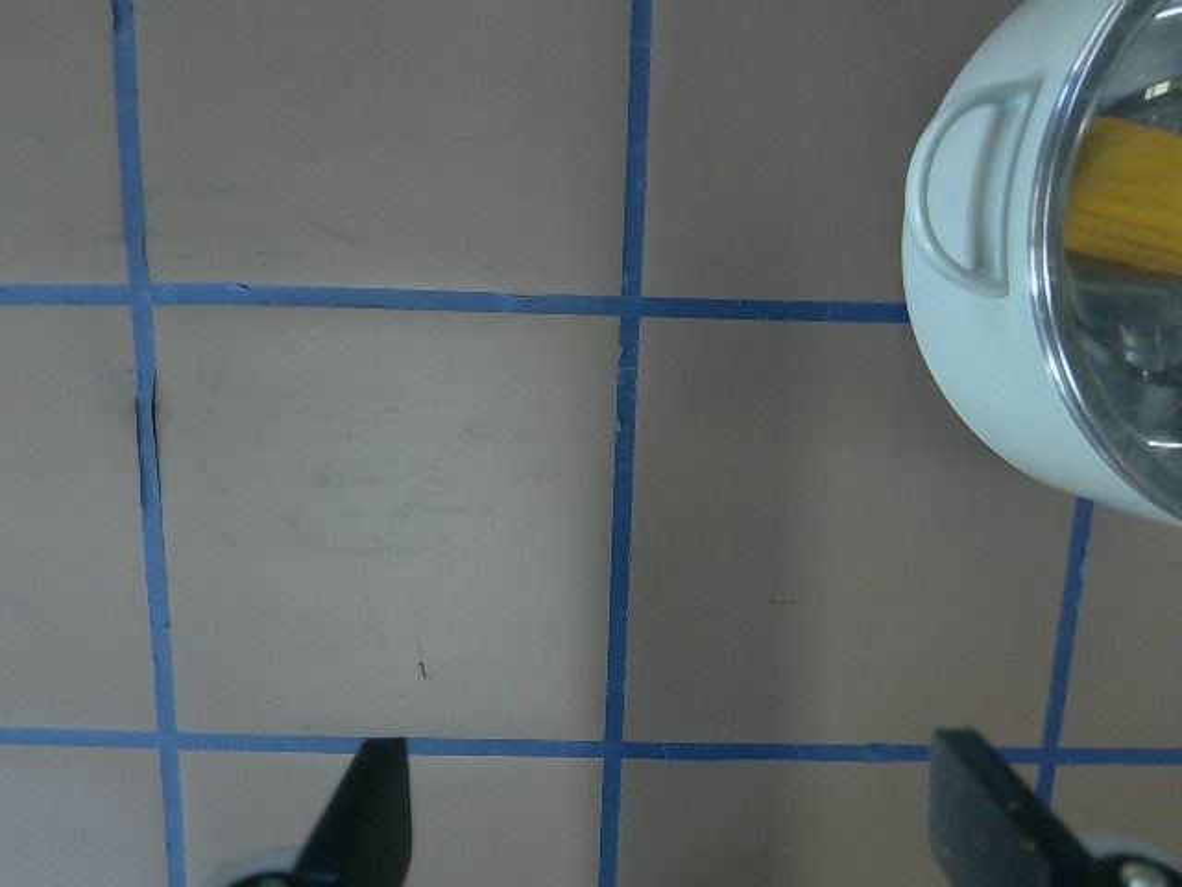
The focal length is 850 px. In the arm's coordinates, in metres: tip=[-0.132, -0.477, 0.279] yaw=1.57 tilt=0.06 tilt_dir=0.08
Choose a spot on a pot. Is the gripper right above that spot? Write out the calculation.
Pot: at (1053, 350)
Where the gripper would land: (617, 466)
Offset right in the picture ≈ 0.147 m
Offset up in the picture ≈ 0.065 m
Picture right, in the arm's axes = (cos(yaw), sin(yaw)) = (cos(1.57), sin(1.57)) = (0.001, 1.000)
Picture up, in the arm's axes = (-sin(yaw), cos(yaw)) = (-1.000, 0.001)
Move = offset right × picture right + offset up × picture up = 0.147 × (0.001, 1.000) + 0.065 × (-1.000, 0.001) = (-0.065, 0.147) m
Target = tip + move = (-0.132, -0.477) + (-0.065, 0.147) = (-0.197, -0.330) m
Distance to move = √((-0.065)² + 0.147²) = 0.161 m
Lined up (within 0.02 m)? 0.161 ≥ 0.02, so no
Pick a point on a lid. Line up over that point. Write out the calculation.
Lid: at (1127, 361)
Where the gripper would land: (617, 466)
Offset right in the picture ≈ 0.233 m
Offset up in the picture ≈ 0.053 m
Picture right, in the arm's axes = (cos(yaw), sin(yaw)) = (cos(1.57), sin(1.57)) = (0.001, 1.000)
Picture up, in the arm's axes = (-sin(yaw), cos(yaw)) = (-1.000, 0.001)
Move = offset right × picture right + offset up × picture up = 0.233 × (0.001, 1.000) + 0.053 × (-1.000, 0.001) = (-0.053, 0.233) m
Target = tip + move = (-0.132, -0.477) + (-0.053, 0.233) = (-0.185, -0.244) m
Distance to move = √((-0.053)² + 0.233²) = 0.239 m
Lined up already (within 0.02 m)? 0.239 ≥ 0.02, so no
